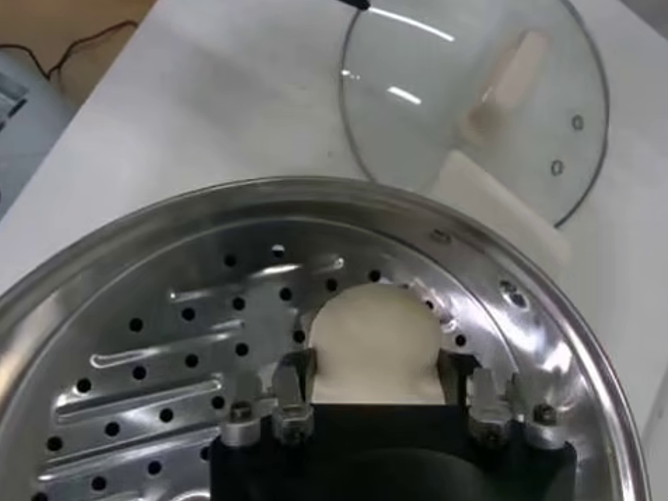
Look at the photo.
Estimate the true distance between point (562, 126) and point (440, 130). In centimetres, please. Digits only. 13.0
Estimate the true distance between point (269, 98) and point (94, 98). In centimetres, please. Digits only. 13.8
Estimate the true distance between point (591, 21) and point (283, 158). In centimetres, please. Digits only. 35.4
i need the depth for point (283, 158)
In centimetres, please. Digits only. 39.2
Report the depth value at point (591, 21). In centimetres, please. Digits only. 45.9
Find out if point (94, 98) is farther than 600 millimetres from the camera No
